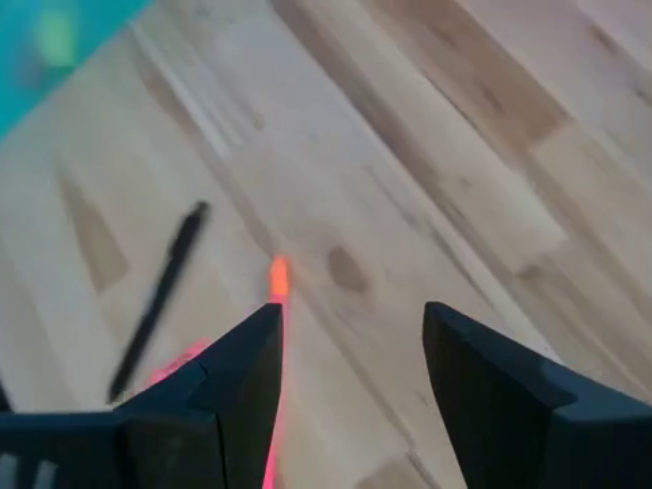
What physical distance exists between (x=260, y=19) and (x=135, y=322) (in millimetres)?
221

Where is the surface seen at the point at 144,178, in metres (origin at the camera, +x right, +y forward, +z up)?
(-0.126, 0.303, 0.046)

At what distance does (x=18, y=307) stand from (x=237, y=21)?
0.259 metres

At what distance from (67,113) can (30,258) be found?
11.2cm

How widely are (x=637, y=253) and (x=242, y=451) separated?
23.6 cm

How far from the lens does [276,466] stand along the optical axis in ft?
0.833

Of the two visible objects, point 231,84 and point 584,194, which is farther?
point 231,84

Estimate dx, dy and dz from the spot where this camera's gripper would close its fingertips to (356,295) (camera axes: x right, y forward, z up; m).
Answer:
(0.009, 0.148, -0.011)

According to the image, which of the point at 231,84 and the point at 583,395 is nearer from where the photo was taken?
the point at 583,395

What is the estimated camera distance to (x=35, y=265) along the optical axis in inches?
12.39

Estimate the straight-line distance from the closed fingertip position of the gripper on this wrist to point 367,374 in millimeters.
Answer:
151

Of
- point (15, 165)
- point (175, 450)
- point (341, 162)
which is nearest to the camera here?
point (175, 450)

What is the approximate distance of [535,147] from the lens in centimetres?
24.6

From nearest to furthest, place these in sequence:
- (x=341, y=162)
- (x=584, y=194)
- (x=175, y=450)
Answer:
(x=175, y=450) < (x=584, y=194) < (x=341, y=162)

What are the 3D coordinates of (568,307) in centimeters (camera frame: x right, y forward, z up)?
(12.6, 23.1, -3.3)

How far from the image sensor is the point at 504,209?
0.245 metres

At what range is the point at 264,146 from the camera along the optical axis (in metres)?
0.285

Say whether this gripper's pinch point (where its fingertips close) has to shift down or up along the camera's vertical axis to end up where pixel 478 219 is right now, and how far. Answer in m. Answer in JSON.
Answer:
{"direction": "up", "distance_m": 0.033}

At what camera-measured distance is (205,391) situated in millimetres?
62

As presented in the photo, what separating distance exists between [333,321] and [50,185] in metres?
0.236

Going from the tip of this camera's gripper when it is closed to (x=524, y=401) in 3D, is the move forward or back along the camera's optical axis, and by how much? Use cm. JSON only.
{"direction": "back", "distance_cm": 4.5}

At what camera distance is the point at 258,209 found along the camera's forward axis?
0.916 ft

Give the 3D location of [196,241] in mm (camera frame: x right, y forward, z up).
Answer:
(-85, 286, 2)

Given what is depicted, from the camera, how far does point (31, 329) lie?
1.009 feet

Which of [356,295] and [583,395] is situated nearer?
[583,395]

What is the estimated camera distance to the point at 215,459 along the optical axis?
0.056 m

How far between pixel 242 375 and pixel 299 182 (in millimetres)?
216
